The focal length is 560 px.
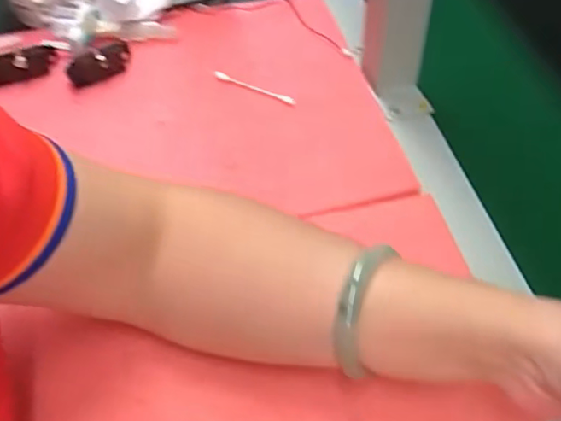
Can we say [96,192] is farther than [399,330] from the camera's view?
Yes

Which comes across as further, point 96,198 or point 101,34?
point 101,34

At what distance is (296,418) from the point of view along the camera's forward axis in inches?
11.83

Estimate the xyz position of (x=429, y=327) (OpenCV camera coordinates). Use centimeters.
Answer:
(7.2, 5.6, 26.4)

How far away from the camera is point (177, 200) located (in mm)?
313

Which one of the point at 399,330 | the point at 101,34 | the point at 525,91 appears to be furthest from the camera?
the point at 525,91

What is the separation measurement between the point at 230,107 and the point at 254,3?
132 mm

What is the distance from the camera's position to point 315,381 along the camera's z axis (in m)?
0.312

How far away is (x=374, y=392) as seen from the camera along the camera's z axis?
0.304 meters

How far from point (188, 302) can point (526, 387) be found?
0.551 feet

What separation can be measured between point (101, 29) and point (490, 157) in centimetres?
51.1

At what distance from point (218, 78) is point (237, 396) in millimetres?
269

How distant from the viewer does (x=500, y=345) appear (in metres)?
0.245

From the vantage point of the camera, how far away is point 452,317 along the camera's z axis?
0.257 metres

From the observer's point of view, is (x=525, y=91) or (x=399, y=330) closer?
(x=399, y=330)

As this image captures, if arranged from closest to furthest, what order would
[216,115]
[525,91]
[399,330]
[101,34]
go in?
1. [399,330]
2. [216,115]
3. [101,34]
4. [525,91]

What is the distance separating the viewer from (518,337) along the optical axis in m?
0.240

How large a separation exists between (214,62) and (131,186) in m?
0.211

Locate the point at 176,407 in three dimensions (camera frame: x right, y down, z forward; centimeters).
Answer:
(-5.4, 10.5, 30.9)

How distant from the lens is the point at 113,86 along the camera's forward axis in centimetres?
48.2

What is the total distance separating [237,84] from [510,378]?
316 millimetres

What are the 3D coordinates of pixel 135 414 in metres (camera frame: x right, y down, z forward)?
(-0.074, 0.107, 0.307)

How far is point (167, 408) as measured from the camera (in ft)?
1.012
